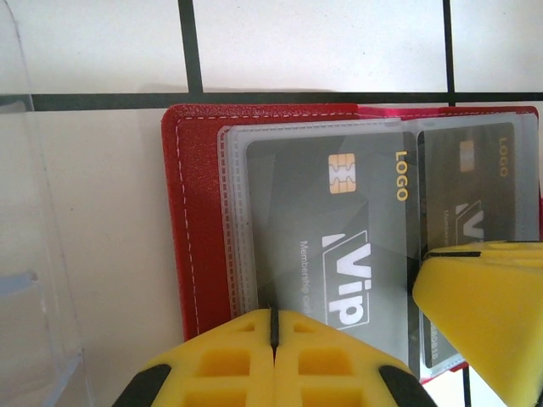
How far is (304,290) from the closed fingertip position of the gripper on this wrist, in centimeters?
1.3

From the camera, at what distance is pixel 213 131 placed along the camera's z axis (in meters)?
0.084

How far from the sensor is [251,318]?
0.085 meters

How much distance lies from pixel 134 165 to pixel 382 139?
7.1 centimetres

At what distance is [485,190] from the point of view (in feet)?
0.414

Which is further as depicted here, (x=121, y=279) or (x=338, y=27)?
(x=338, y=27)

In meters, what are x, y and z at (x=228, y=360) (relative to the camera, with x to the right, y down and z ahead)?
(-0.009, 0.034, 0.073)

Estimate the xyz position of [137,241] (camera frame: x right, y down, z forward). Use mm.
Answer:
(-35, 9, 87)

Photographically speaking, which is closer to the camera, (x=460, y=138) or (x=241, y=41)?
(x=241, y=41)

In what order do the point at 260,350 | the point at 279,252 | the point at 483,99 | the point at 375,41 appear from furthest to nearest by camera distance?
1. the point at 483,99
2. the point at 375,41
3. the point at 279,252
4. the point at 260,350

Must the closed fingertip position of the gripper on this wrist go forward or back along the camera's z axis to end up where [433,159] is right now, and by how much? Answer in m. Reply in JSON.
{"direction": "forward", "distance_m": 0.018}

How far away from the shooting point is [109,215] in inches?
3.32

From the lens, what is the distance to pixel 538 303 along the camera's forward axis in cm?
7.4

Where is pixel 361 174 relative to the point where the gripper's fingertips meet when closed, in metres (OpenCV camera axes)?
(0.026, -0.043, 0.005)

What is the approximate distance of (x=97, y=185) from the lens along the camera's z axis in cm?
8.3

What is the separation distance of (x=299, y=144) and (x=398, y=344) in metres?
0.074

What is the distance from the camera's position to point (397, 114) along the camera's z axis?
0.112 metres

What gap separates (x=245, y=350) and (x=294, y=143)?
5.3cm

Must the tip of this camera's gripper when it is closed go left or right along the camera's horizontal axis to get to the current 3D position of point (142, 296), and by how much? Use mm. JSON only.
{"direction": "left", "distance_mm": 35}

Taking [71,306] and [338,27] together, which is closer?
[71,306]

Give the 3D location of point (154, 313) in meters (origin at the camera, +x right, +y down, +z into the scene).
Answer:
(-0.031, 0.029, 0.090)

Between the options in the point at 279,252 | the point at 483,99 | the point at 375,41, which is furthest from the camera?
the point at 483,99

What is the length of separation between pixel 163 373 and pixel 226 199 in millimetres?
42

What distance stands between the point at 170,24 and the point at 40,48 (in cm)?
3.1

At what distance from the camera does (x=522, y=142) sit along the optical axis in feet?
0.441

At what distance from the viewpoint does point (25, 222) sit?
77 mm
